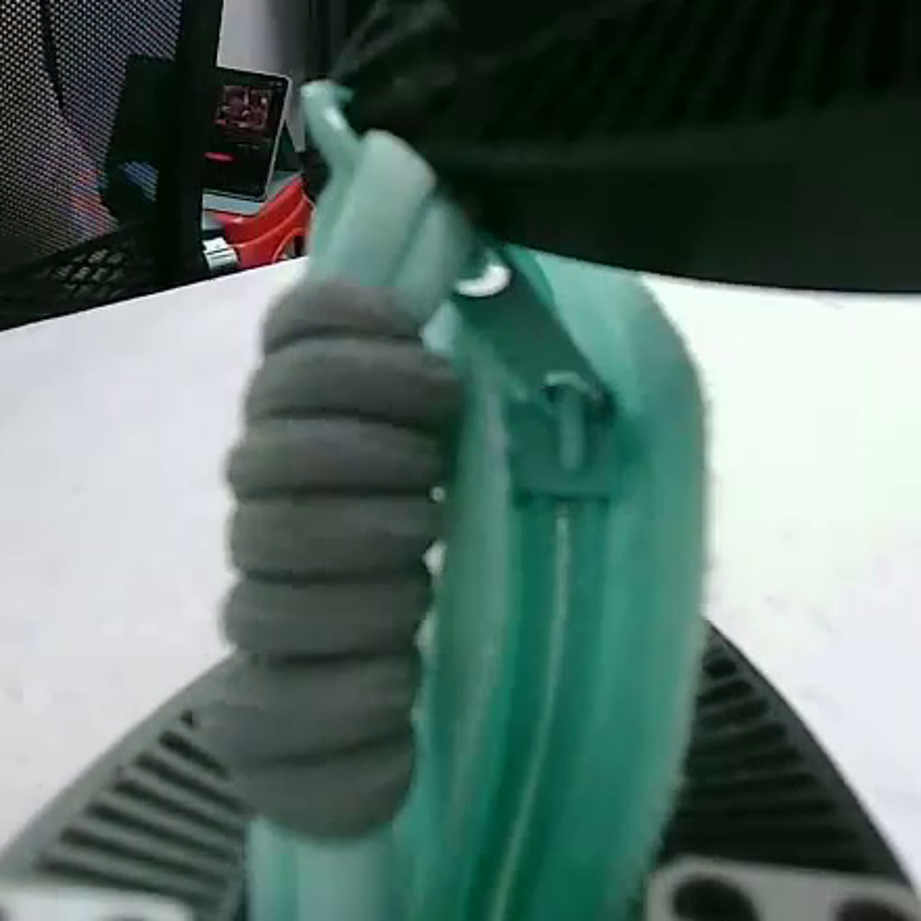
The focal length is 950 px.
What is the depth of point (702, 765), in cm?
8.6
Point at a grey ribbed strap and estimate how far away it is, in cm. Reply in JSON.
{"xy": [335, 470], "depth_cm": 6.9}
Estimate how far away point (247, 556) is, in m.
0.069
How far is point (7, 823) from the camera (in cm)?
26.3
